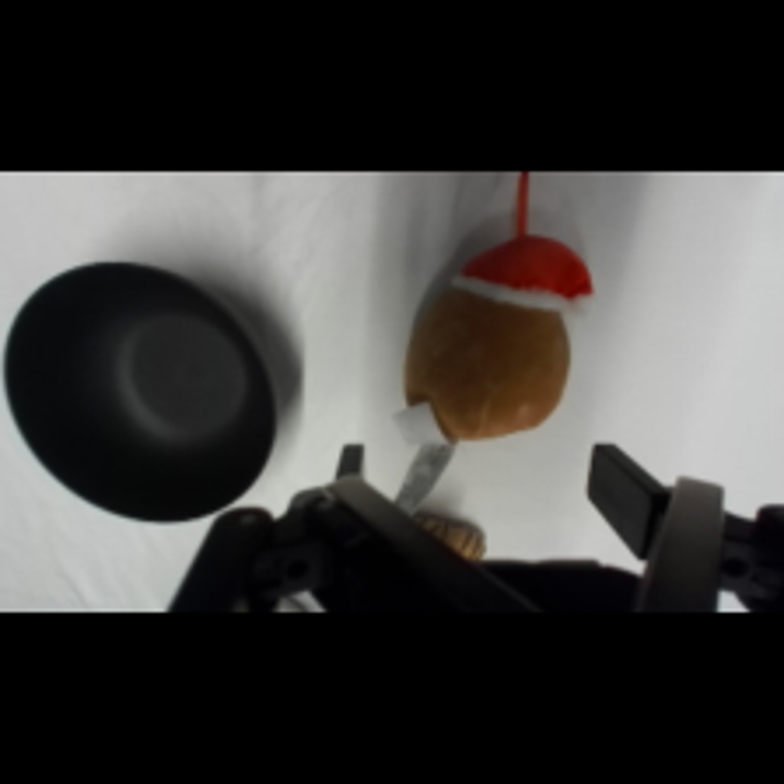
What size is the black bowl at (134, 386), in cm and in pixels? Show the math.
Real size ≈ 15.9 cm
Edge pixels: (56, 476), (222, 311)
Size in pixels = sqrt((222 - 56)^2 + (476 - 311)^2) = 234 px
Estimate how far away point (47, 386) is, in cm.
28.6
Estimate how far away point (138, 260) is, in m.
0.303
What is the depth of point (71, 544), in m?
0.382
